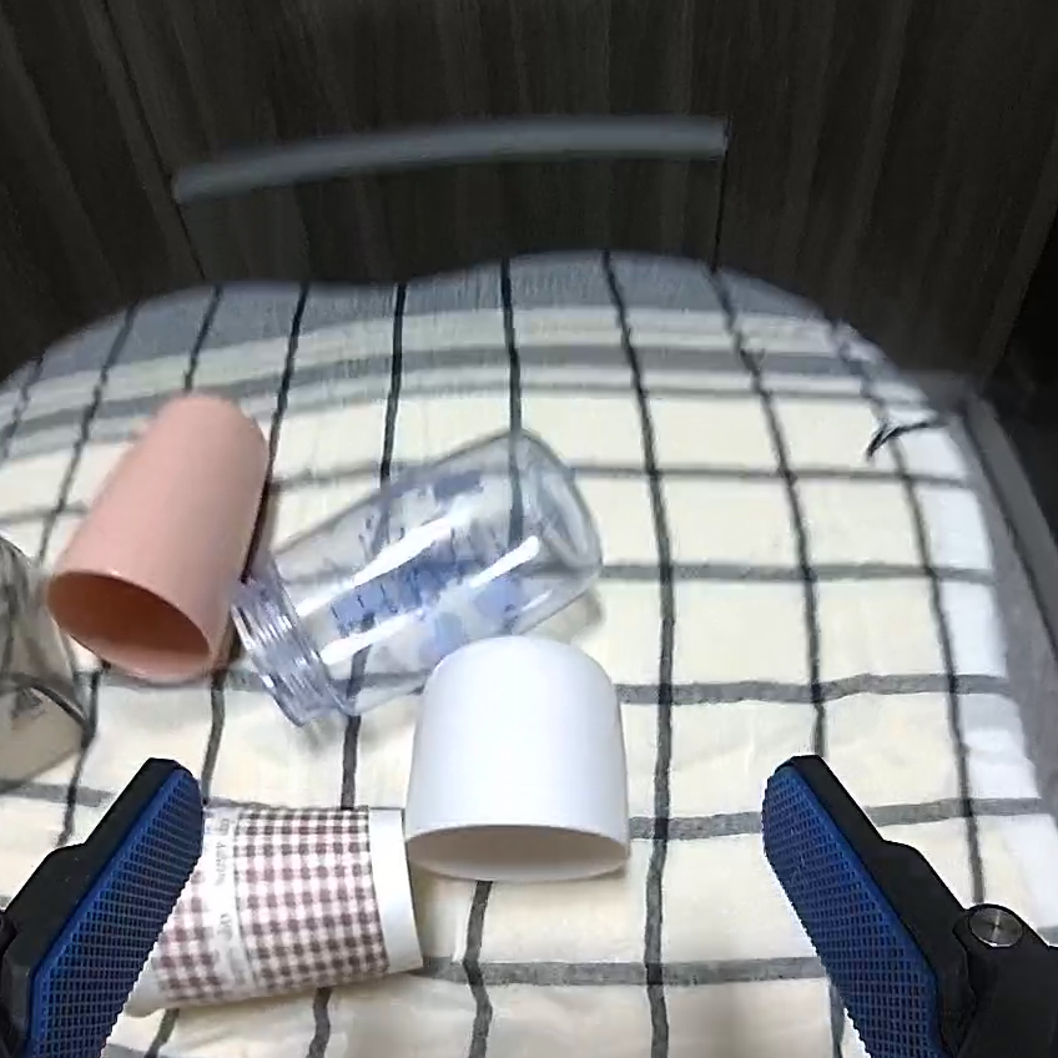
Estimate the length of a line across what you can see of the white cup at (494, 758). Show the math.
Actual span ≈ 6.1 cm
Endpoints: (413, 758), (624, 758)
Span in the image = 624 - 413 = 211 px
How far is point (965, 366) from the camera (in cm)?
86.9
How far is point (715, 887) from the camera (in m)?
0.234
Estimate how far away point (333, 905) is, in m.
0.195
